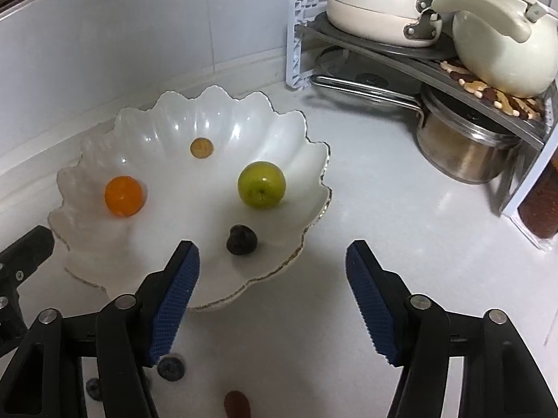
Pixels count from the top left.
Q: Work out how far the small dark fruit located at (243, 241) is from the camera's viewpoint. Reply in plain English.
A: The small dark fruit located at (243, 241) sits 24.6 centimeters from the camera.
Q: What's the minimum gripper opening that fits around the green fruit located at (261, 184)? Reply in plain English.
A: A gripper closing on the green fruit located at (261, 184) needs an opening of about 4.7 centimeters.
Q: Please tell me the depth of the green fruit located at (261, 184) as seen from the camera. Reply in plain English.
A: Looking through the camera, the green fruit located at (261, 184) is about 27.1 centimeters away.
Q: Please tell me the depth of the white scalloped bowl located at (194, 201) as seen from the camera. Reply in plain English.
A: From the viewpoint of this photo, the white scalloped bowl located at (194, 201) is 30.6 centimeters away.
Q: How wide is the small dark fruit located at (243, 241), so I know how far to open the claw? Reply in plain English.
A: To grasp the small dark fruit located at (243, 241), the gripper must open about 2.6 centimeters.
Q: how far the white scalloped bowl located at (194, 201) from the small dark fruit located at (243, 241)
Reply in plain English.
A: The estimated distance from the small dark fruit located at (243, 241) to the white scalloped bowl located at (194, 201) is 9.0 centimeters.
